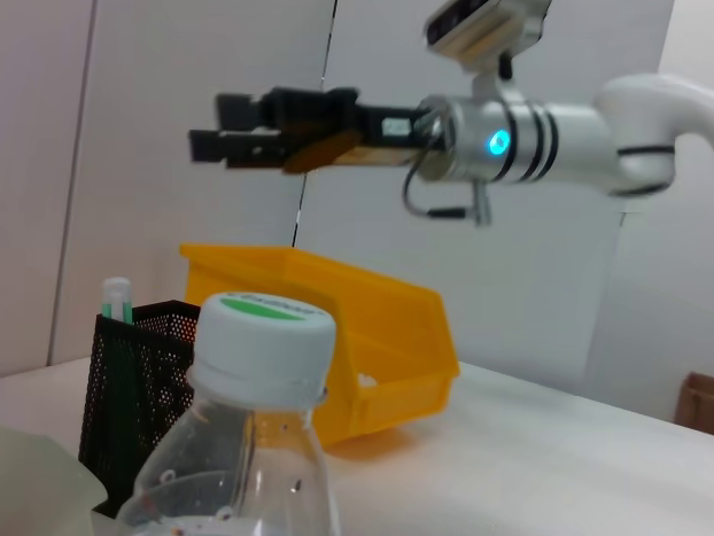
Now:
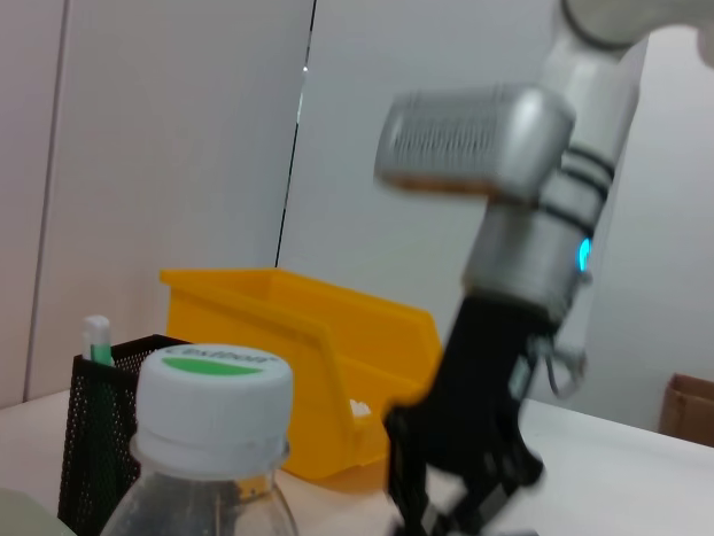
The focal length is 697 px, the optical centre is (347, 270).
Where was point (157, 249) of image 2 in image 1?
[177, 225]
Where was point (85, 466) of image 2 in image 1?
[105, 418]
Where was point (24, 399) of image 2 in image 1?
[48, 364]
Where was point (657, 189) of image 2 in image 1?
[678, 185]
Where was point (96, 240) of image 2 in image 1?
[120, 214]
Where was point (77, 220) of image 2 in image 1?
[101, 194]
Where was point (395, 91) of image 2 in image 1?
[414, 77]
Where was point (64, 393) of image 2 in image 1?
[85, 359]
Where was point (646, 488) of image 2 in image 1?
[646, 469]
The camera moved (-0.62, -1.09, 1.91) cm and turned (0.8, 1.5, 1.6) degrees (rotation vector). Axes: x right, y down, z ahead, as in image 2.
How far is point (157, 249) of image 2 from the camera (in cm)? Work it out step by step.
In image 1: (177, 225)
Lens distortion: small
With the camera's turn undone = (177, 225) rotated by (-0.8, -1.5, -1.6) degrees = (157, 240)
Disparity in y = 240 - 249 = -9 px, too small to triangulate
Estimated depth ≈ 71.7 cm
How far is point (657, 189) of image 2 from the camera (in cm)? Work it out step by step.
In image 1: (678, 185)
Lens distortion: small
With the camera's turn undone = (678, 185) rotated by (-0.8, -1.5, -1.6) degrees = (653, 187)
Disparity in x = 653 - 657 = -4 px, too small to triangulate
Estimated depth ≈ 248.7 cm
